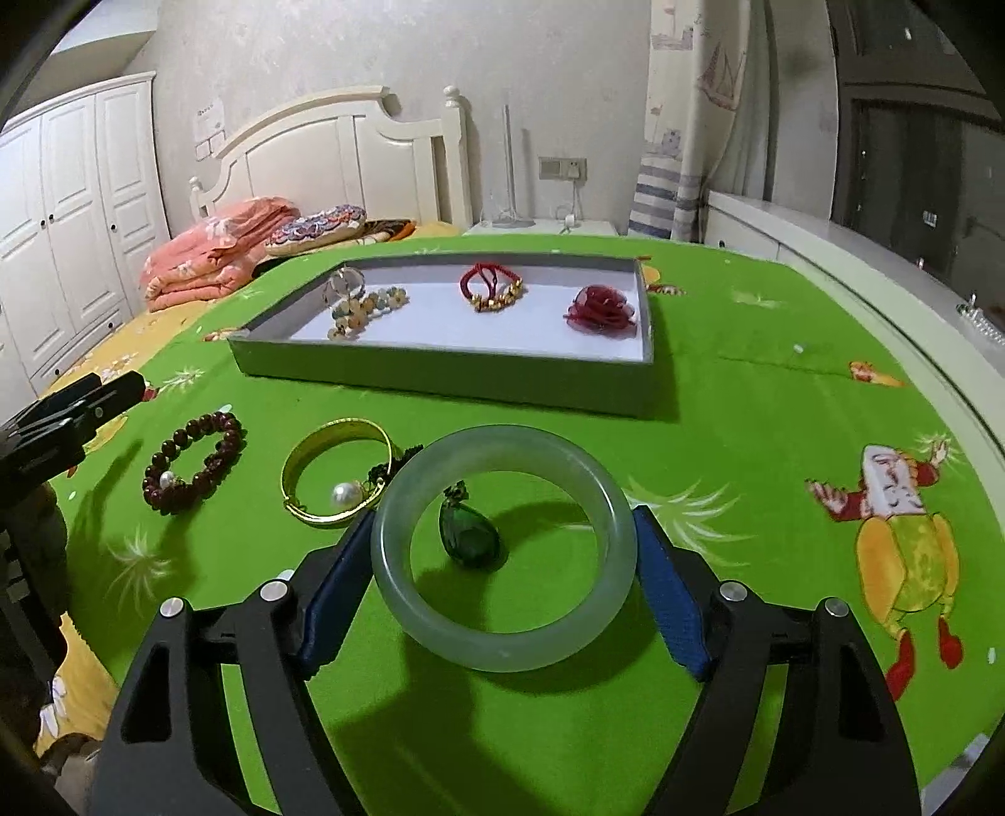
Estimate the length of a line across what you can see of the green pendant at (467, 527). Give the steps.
Physical span ≈ 1.9 cm
Opposite edges: (443, 545), (484, 516)
Span in the image = √((484 − 443)² + (545 − 516)²) = 50 px
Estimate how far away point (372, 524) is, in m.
0.10
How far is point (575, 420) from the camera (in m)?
0.19
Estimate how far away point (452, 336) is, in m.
0.26
